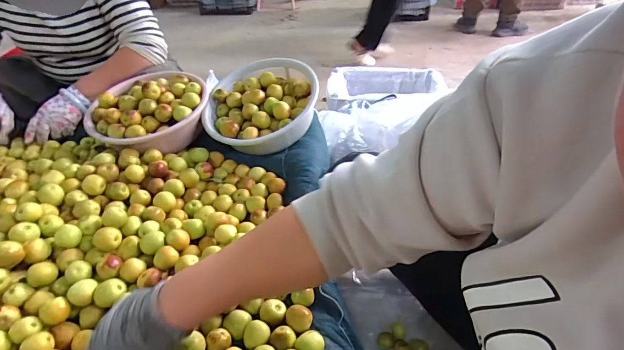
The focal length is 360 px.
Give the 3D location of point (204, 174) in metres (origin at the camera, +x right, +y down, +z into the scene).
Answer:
(-0.206, -0.001, 0.680)

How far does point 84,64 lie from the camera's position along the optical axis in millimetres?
1011

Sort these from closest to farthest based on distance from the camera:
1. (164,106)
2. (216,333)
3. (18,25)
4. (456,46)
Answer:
(216,333)
(164,106)
(18,25)
(456,46)

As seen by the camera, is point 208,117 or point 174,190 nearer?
point 174,190

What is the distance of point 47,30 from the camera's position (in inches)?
36.85

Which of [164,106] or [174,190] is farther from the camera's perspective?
[164,106]

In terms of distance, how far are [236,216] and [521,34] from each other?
101.63 inches

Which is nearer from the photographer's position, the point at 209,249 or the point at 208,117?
the point at 209,249

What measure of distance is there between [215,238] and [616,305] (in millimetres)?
484

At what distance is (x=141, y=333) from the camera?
1.110 feet

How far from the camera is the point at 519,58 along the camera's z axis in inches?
8.96

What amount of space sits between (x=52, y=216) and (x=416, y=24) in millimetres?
2612

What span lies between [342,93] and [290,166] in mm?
828

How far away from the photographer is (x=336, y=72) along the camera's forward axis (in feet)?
4.778

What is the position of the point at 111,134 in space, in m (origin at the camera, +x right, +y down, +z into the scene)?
(-0.388, -0.078, 0.687)

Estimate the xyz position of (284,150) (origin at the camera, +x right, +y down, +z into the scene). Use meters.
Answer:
(-0.057, -0.051, 0.731)

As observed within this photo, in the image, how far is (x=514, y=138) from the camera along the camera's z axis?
211mm

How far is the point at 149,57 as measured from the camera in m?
0.922

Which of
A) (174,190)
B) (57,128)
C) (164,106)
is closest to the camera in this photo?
(174,190)

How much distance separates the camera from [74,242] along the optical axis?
529mm

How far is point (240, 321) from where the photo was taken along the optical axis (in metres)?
0.457

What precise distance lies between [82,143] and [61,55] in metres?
0.351

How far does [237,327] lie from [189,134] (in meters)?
0.421
